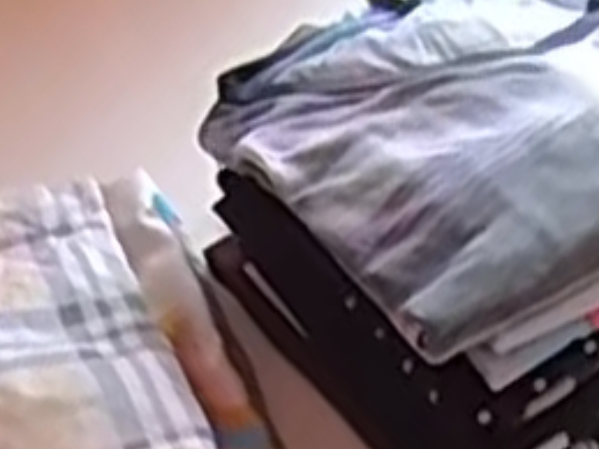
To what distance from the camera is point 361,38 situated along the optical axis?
2.447 feet

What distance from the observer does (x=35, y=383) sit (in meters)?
0.669

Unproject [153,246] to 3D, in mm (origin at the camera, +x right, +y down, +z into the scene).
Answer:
(-74, 11, 790)

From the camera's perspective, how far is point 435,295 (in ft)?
1.999

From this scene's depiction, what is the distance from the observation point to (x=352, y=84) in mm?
734

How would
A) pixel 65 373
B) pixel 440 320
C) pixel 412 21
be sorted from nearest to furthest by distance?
pixel 440 320 < pixel 65 373 < pixel 412 21

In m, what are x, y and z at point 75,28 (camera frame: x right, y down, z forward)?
(-0.188, -0.164, 1.308)

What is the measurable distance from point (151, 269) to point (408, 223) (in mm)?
179

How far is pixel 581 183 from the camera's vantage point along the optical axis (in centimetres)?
62.8

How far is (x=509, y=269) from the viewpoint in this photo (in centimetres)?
60.5

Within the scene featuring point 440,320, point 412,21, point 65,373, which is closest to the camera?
point 440,320

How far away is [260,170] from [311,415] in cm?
12.8

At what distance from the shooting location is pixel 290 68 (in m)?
0.747

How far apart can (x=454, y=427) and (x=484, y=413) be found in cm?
1.9

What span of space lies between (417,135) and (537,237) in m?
0.098

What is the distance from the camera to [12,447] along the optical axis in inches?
25.37

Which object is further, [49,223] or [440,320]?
[49,223]

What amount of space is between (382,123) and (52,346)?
17.9cm

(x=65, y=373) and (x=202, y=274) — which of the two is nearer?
(x=65, y=373)

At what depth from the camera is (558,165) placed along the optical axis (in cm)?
63.9

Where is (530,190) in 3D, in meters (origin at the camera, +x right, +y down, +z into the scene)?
(0.094, -0.014, 0.634)

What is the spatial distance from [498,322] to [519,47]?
0.535ft
